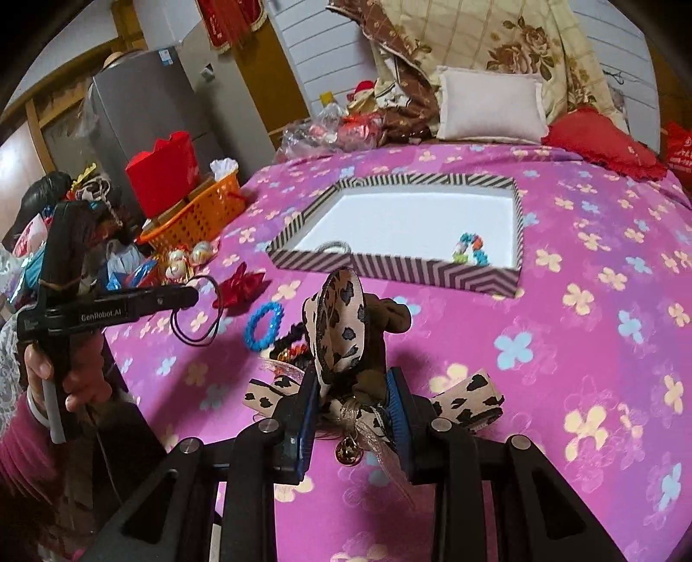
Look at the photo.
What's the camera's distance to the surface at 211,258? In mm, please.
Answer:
About 519 mm
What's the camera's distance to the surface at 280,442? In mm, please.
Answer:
About 72 mm
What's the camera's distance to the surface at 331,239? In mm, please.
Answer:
About 398 mm
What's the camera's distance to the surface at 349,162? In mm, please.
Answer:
About 690 mm
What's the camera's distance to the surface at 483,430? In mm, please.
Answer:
About 160 mm
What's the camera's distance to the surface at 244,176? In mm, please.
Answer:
About 1648 mm
